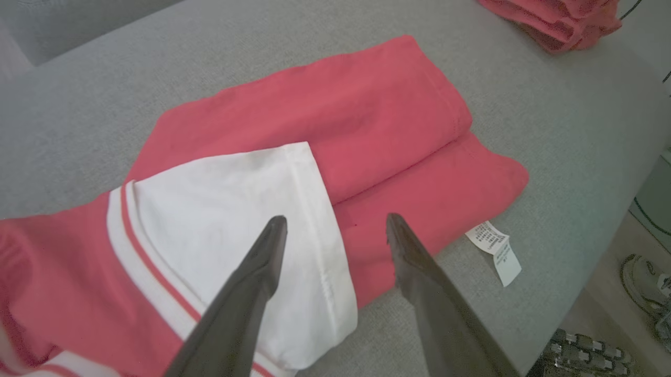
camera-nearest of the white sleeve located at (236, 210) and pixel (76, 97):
white sleeve located at (236, 210)
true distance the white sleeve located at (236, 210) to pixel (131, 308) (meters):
0.069
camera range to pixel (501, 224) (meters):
0.209
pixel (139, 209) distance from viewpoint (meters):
0.147
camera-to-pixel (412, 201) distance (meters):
0.190
